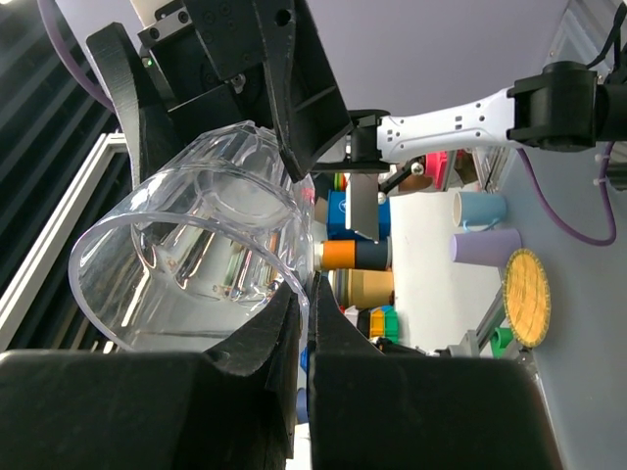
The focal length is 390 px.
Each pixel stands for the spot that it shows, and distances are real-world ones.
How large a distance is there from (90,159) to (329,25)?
595 mm

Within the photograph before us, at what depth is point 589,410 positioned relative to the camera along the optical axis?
1.782 ft

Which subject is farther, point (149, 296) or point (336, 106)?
point (336, 106)

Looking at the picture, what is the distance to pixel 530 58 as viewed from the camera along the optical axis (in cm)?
68.2

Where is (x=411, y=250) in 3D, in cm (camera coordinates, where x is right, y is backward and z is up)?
(55.8, -236.3, -10.6)

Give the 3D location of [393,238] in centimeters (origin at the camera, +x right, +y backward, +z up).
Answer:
(49.9, -265.7, -3.9)

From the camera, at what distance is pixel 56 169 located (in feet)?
8.13

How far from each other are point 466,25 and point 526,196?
0.35 meters

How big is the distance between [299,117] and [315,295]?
9.5cm

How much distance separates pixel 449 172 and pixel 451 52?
0.82 meters

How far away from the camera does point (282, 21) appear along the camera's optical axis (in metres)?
0.18

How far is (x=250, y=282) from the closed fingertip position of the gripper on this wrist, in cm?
3.1

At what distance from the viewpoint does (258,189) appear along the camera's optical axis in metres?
0.14

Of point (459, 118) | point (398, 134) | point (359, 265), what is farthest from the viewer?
point (359, 265)

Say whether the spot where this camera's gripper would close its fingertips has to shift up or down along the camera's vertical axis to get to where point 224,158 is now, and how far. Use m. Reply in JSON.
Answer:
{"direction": "up", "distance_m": 0.047}

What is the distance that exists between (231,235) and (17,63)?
299.4 centimetres

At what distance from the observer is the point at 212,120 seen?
0.744 ft

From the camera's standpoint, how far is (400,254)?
8.336ft

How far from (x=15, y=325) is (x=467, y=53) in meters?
0.92

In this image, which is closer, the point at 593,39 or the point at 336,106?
the point at 336,106

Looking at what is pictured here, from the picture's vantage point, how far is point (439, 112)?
496mm

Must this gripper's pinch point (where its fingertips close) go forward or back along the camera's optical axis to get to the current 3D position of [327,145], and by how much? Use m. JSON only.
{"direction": "forward", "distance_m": 0.050}

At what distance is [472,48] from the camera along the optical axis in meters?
0.68

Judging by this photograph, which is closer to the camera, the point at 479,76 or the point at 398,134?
the point at 398,134

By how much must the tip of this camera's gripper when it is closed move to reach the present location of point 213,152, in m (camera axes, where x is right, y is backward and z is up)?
(-0.038, -0.005, 0.051)

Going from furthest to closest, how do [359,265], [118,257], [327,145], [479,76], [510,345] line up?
[359,265] → [510,345] → [479,76] → [327,145] → [118,257]

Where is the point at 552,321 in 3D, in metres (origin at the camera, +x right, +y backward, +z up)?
(0.397, -0.654, -0.153)
